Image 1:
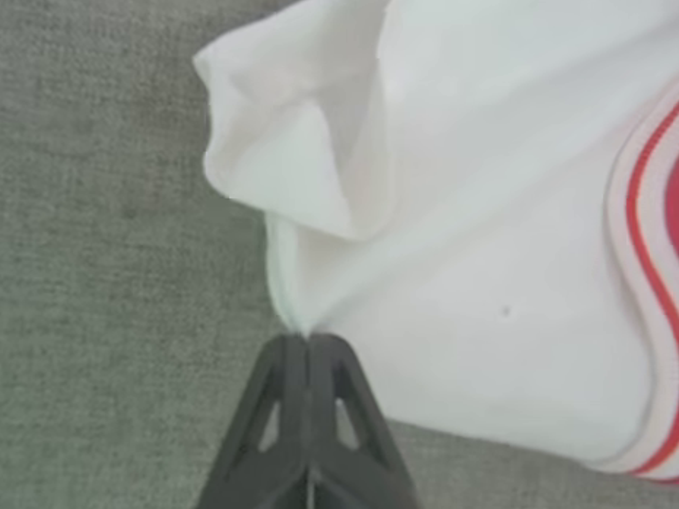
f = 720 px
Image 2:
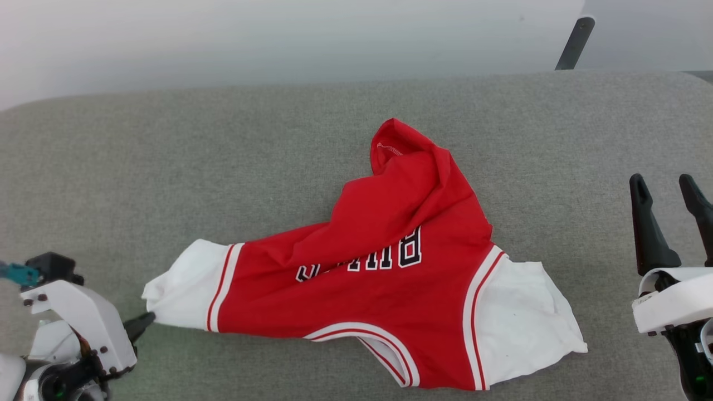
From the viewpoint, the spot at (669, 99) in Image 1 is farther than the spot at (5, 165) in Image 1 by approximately 2 centimeters.
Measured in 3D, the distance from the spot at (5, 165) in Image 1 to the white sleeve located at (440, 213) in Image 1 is 7 centimeters.
